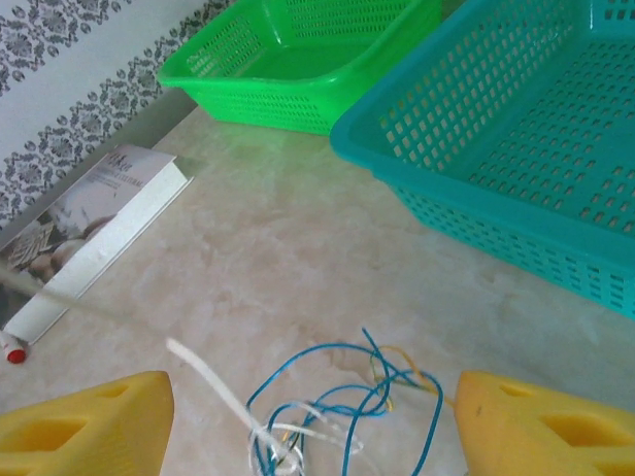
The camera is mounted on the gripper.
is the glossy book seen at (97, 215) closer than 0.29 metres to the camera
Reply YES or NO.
NO

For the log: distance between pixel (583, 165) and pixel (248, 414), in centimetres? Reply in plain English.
Straight-line distance, pixel (583, 165) to pixel (248, 414): 31.3 centimetres.

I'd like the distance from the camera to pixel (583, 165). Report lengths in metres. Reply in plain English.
Pixel (583, 165) has a depth from the camera of 0.309 metres.

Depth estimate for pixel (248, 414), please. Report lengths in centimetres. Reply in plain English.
The distance between the lens and pixel (248, 414) is 29.0 centimetres.

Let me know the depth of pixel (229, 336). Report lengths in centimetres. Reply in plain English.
Pixel (229, 336) is at a depth of 34.3 centimetres.

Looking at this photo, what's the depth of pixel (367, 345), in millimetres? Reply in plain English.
In this image, the depth of pixel (367, 345) is roughly 290 millimetres.

